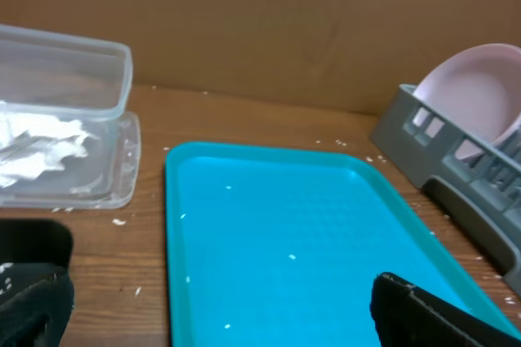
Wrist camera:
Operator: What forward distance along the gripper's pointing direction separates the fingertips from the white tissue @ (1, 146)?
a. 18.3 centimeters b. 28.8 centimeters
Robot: a
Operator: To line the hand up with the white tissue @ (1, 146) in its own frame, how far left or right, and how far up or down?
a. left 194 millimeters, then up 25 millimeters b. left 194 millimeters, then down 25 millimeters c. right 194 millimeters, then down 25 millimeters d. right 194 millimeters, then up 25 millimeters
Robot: b
